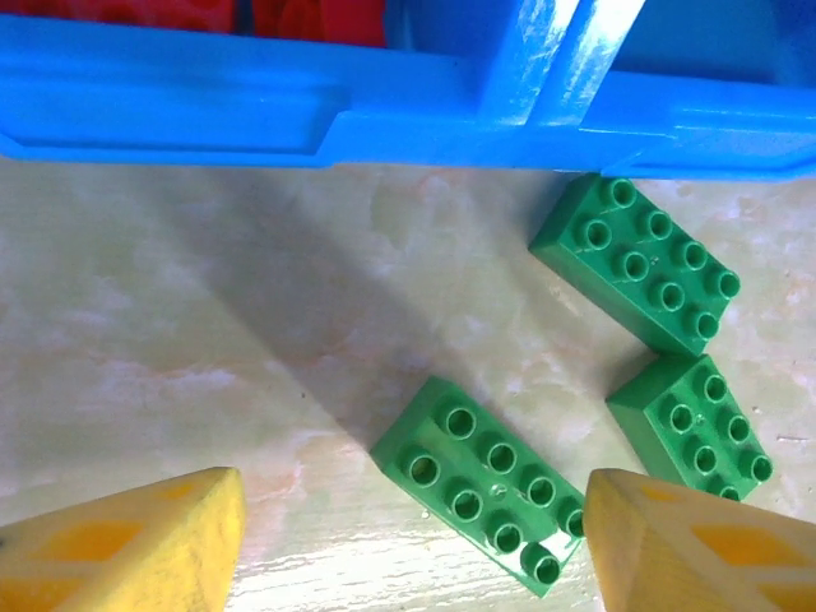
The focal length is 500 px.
check: width of the green brick located at <446, 451> < 7 cm? Reply YES or NO.
=> YES
What distance separates the blue tray from the camera?
=> 11.6 cm
What's the real length of the green brick located at <446, 451>, longest dimension?
=> 6.7 cm
Guess how far the green brick located at <446, 451> is from the lens.
=> 14.2 cm
